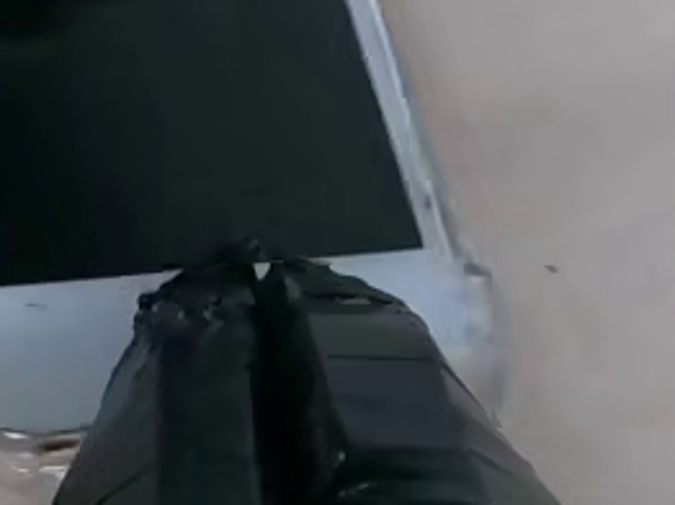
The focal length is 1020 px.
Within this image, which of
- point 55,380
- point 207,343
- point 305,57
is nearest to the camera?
point 207,343

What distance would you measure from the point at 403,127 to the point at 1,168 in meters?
0.048

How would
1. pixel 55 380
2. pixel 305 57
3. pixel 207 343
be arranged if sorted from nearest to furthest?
pixel 207 343
pixel 55 380
pixel 305 57

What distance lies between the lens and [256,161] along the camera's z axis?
4.57 inches

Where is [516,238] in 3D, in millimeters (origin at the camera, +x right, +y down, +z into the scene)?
(20, -2, 124)

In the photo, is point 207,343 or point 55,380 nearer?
point 207,343

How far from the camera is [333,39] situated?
0.127 meters

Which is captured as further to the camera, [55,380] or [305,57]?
[305,57]

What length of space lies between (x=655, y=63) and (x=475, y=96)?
0.083ft

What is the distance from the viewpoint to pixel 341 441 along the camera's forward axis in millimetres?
65

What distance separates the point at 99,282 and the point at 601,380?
0.057 metres

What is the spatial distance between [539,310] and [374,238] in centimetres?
2.1

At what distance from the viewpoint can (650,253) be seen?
0.421 feet

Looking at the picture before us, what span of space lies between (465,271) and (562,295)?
0.012 meters

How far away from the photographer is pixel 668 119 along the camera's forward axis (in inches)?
5.31

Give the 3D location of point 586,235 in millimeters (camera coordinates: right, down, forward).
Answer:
(28, -2, 127)

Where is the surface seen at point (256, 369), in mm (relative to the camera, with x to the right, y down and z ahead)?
(-6, 8, 75)

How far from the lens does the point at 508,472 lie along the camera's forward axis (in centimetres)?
6.9

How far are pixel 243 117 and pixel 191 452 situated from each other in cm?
6.2

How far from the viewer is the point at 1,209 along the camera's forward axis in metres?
0.105

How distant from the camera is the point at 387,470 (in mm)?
64

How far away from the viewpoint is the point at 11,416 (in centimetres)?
9.8
